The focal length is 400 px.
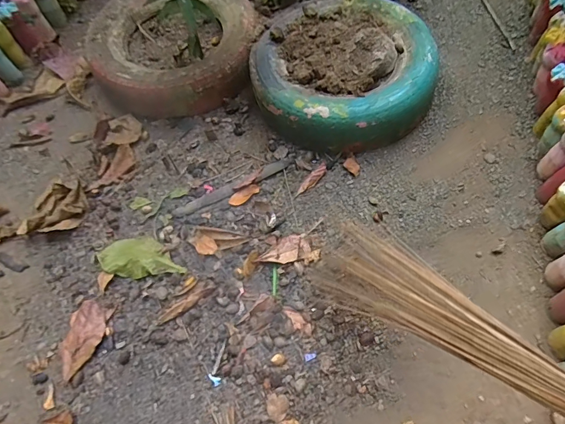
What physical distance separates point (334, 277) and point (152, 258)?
1.779 ft

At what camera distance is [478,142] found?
1.323 meters

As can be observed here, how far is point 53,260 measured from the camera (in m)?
1.355

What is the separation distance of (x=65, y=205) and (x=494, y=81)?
5.172 ft

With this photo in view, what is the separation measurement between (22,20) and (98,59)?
42.6cm

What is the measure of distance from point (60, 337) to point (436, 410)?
1.054 metres

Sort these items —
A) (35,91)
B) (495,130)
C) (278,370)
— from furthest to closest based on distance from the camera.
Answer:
(35,91) > (495,130) > (278,370)

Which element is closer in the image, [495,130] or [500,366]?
[500,366]

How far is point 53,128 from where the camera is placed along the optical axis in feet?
5.289

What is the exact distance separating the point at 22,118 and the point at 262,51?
965mm

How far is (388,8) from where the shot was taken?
143.1cm

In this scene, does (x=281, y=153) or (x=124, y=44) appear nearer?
(x=281, y=153)

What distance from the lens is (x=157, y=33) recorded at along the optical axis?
66.23 inches

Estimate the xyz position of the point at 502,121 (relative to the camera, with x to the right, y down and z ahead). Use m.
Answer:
(0.797, -0.328, 1.336)

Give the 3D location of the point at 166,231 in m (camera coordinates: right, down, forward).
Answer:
(-0.355, 0.062, 1.311)

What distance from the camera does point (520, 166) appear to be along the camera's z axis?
125.4 cm

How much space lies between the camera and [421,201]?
1.246 metres

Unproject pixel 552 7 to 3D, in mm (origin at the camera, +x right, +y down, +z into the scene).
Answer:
(982, -745, 1315)

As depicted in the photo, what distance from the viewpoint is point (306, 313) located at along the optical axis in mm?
1118

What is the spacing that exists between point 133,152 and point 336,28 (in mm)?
853

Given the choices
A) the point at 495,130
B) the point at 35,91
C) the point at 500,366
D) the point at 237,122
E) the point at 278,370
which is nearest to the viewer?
the point at 500,366

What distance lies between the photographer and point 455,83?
143.0 cm
